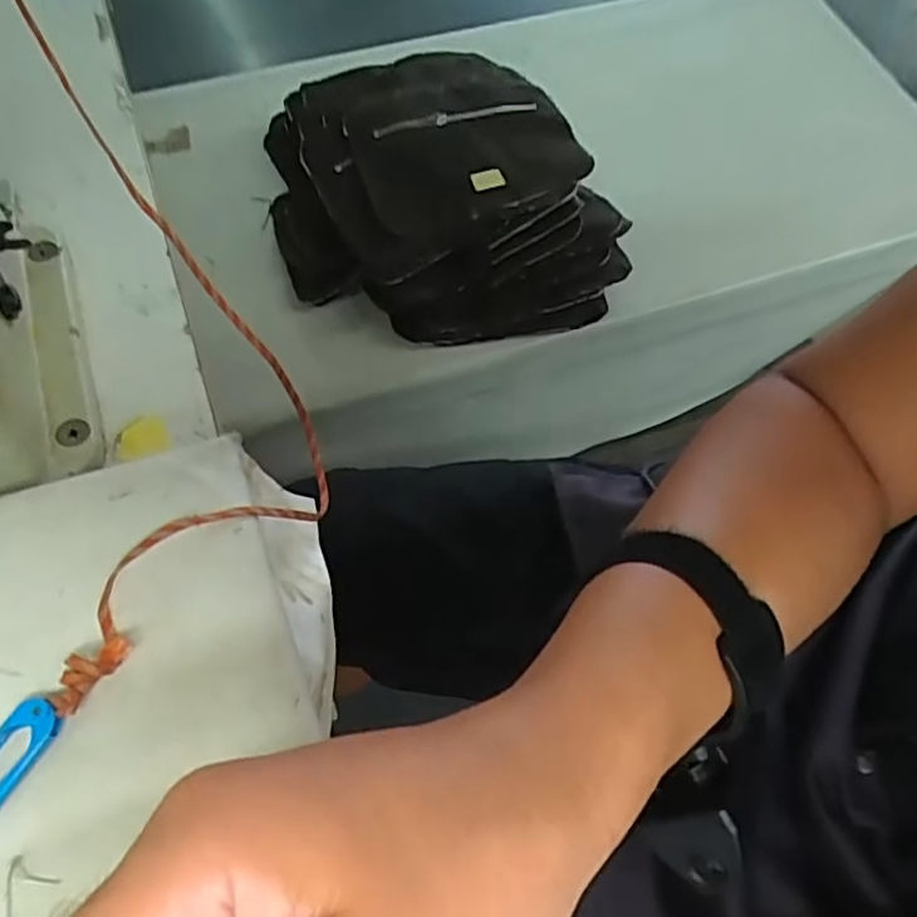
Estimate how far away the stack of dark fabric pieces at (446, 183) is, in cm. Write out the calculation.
Opposite edges: (273, 222), (631, 224)
True span ≈ 31.2 cm
Span in the image = √((631 - 273)² + (224 - 222)²) = 358 px
Focal length ≈ 730 px
Depth = focal length · true span / span in the image = 730 · 31.2 / 358 = 63.6 cm
